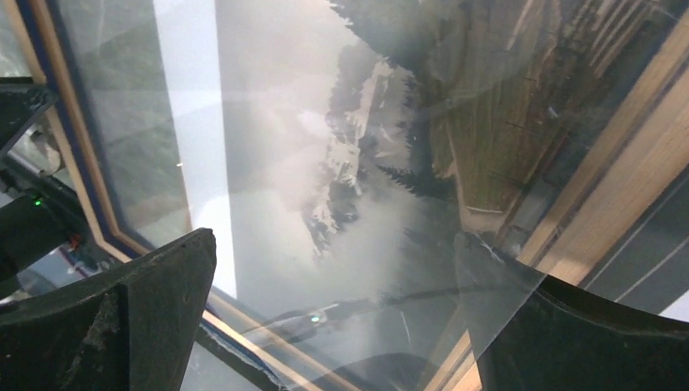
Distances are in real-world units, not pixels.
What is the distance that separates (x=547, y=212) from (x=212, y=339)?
0.372m

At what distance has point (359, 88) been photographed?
0.568 ft

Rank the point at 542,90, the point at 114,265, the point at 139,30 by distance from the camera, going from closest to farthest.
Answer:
1. the point at 542,90
2. the point at 139,30
3. the point at 114,265

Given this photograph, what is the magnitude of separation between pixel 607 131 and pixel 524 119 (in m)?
0.027

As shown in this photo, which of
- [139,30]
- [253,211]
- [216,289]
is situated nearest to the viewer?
[139,30]

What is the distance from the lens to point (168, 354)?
0.368ft

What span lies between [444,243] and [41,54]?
27.8 cm

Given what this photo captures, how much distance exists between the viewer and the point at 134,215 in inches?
14.29

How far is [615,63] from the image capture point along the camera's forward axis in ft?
0.406

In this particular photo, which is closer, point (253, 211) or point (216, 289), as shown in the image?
point (253, 211)

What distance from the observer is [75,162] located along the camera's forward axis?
0.321 metres

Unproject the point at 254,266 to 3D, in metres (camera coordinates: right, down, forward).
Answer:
(-0.066, 0.052, 0.302)

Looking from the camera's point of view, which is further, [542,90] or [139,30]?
[139,30]

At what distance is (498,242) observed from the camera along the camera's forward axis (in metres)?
0.184

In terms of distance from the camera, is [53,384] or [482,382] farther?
[482,382]

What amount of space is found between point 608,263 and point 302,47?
156 mm

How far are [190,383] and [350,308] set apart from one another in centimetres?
41.8

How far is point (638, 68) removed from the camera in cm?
12.2

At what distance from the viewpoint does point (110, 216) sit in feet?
1.252

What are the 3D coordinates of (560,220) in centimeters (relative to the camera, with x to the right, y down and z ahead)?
(8.7, 1.0, 16.3)

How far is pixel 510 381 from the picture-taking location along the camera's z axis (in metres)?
0.098

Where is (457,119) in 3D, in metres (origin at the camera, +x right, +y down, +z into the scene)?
(0.045, -0.030, 0.160)

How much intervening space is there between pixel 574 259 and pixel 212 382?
0.482m
